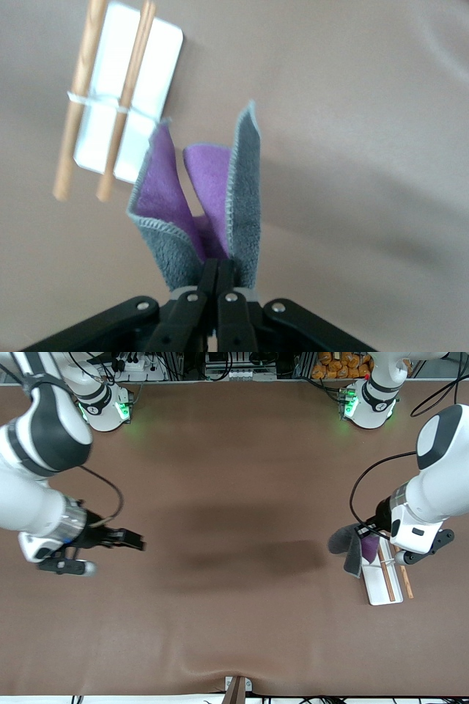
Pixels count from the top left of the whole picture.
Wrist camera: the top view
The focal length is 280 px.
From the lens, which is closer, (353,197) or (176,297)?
(176,297)

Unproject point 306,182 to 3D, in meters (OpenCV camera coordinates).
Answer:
(0.118, 0.006, 0.480)

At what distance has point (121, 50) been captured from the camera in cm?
40.0

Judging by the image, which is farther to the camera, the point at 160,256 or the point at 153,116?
the point at 153,116

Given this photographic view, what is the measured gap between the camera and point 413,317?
0.576m

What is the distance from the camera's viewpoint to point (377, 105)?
0.451 meters

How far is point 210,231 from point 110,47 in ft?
1.142

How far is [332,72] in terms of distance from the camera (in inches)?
17.03

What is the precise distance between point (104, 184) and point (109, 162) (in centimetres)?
3.0

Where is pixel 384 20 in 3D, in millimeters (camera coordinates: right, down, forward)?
(218, -235, 416)

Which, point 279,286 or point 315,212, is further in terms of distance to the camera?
point 279,286

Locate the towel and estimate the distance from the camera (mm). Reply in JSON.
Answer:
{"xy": [246, 187], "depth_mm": 168}

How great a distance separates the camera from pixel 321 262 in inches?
20.67

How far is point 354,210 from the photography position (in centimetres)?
50.0

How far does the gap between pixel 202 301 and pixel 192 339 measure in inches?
0.98

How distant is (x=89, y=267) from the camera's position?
19.69 inches

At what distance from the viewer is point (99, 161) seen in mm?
444

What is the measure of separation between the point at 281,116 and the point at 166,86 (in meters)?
0.181
